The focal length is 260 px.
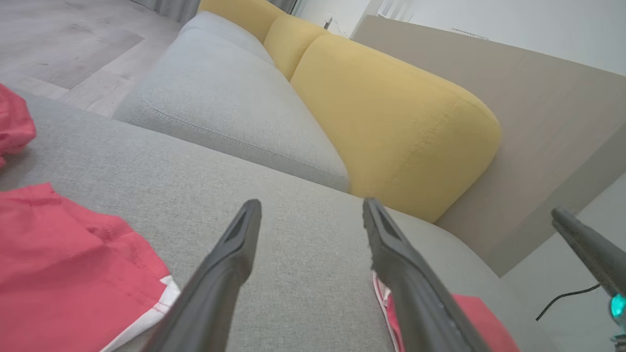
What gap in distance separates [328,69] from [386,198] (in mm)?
721

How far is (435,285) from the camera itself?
0.07m

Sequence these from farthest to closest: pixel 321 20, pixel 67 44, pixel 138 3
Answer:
pixel 138 3 → pixel 321 20 → pixel 67 44

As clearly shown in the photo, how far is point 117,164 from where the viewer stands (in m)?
0.25

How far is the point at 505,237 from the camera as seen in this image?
0.70 meters

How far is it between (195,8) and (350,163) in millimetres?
3268

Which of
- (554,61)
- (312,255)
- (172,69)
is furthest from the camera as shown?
(554,61)

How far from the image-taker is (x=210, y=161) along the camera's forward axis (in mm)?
352

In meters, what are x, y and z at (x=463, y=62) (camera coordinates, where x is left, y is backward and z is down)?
(-0.565, -0.971, -0.425)

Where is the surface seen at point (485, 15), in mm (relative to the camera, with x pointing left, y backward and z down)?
(-851, -1271, -798)

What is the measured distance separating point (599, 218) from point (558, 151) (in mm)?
296

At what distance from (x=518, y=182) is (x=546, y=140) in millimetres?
128

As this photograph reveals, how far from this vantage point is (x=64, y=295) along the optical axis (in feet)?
0.46

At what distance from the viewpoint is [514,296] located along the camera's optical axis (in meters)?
0.53

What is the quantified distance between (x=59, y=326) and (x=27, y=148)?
17.7 centimetres

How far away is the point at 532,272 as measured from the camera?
81.6 centimetres

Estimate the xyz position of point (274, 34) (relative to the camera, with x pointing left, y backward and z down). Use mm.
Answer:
(332, -2230, -1216)

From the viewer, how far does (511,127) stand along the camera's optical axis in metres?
0.77

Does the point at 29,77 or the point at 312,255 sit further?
the point at 29,77

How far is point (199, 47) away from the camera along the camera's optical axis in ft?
3.01

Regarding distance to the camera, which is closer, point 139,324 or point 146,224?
point 139,324

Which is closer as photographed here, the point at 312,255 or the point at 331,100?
the point at 312,255

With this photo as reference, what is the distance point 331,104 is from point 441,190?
52.9 centimetres
